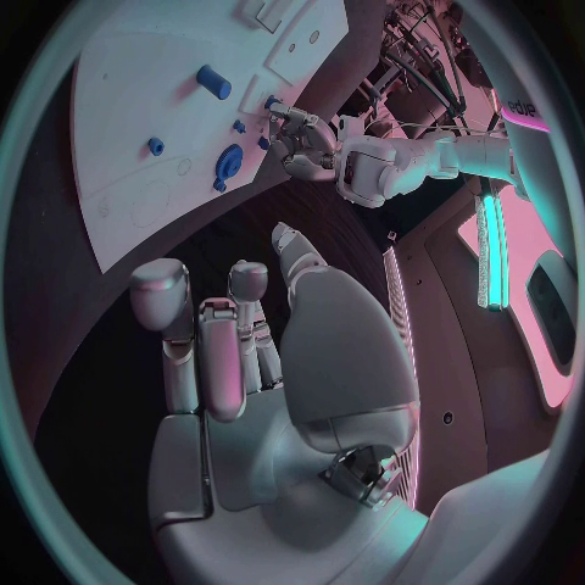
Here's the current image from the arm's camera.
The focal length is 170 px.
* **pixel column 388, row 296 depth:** 1.99 m
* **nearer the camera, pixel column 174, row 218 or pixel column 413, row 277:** Pixel column 174, row 218
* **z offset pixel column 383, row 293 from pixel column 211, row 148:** 1.76 m
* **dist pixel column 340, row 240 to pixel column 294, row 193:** 0.66 m
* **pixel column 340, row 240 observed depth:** 1.74 m
